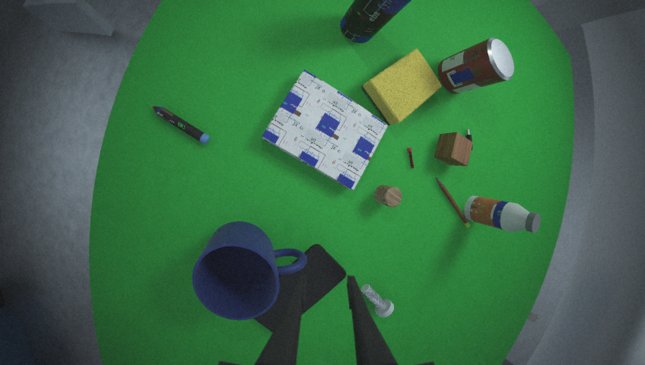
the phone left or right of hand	left
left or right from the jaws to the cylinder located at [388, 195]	right
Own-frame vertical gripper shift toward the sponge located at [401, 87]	up
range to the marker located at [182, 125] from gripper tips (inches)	10
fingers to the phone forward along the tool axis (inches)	6
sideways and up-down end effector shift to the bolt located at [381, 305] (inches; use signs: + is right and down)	[3, 7]
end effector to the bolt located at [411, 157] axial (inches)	9
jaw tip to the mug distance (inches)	8
